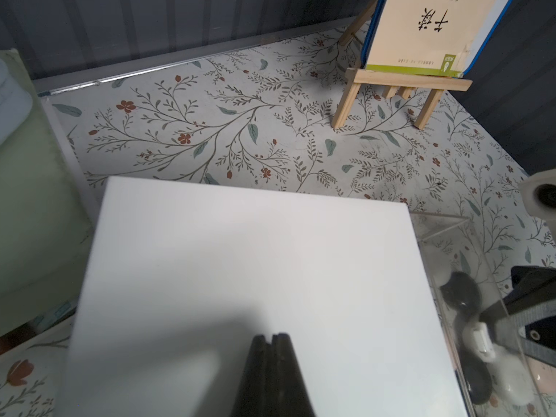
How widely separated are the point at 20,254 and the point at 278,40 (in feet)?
1.509

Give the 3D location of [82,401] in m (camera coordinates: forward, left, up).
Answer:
(0.075, 0.062, -0.057)

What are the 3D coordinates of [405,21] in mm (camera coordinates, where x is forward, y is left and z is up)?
(293, -148, 205)

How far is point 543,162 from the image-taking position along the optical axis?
0.533m

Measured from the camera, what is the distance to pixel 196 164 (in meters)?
0.281

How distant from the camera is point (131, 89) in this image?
292 mm

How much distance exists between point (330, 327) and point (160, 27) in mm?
401

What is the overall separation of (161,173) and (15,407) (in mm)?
201

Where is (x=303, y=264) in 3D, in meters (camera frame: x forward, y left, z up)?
(0.116, -0.011, -0.025)

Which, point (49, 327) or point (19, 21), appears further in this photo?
point (19, 21)

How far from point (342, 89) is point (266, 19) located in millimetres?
181

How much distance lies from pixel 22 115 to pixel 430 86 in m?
0.450

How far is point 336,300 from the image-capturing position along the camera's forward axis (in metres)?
0.114

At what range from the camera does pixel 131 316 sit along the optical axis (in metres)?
0.087

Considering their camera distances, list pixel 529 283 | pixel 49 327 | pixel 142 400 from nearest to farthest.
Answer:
pixel 142 400 → pixel 49 327 → pixel 529 283

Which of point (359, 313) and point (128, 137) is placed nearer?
point (359, 313)

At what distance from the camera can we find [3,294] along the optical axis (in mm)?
116

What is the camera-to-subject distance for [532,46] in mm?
477

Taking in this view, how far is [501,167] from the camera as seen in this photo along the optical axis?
49.2 cm

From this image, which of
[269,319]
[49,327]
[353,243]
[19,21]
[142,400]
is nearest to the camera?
[142,400]

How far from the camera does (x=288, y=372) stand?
0.073m

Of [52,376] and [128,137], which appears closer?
[52,376]

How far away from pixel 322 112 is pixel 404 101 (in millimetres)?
198
